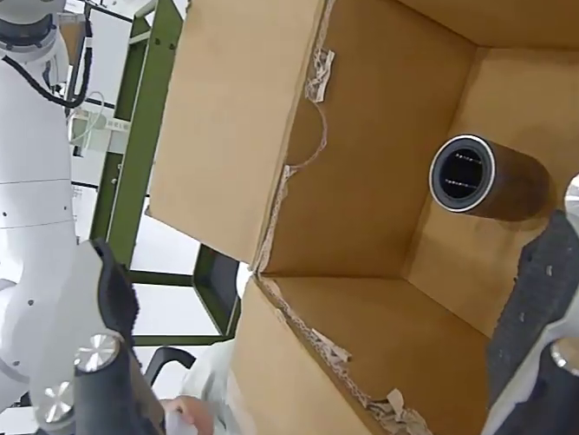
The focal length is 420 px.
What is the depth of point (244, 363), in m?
0.31
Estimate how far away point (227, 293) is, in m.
1.14
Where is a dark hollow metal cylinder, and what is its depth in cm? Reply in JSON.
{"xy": [491, 172], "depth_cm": 25.2}
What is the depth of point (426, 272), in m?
0.38
